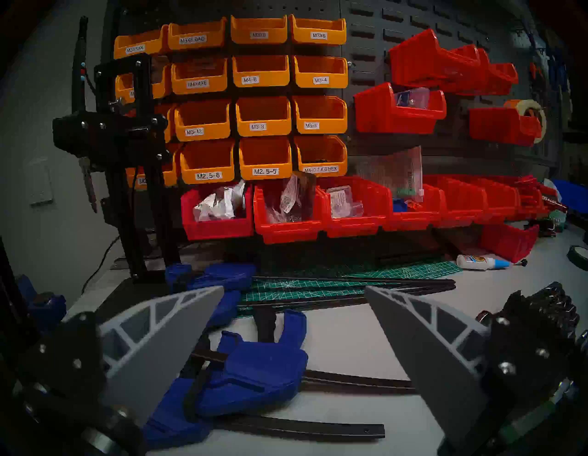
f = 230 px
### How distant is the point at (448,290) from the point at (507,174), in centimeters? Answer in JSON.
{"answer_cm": 52.9}

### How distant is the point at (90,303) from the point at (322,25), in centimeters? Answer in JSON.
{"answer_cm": 65.9}

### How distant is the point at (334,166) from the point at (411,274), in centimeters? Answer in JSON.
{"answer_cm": 24.4}

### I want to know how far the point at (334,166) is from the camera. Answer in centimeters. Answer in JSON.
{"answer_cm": 40.5}

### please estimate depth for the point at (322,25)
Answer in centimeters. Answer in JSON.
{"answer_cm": 36.7}

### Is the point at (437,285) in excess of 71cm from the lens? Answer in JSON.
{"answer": false}

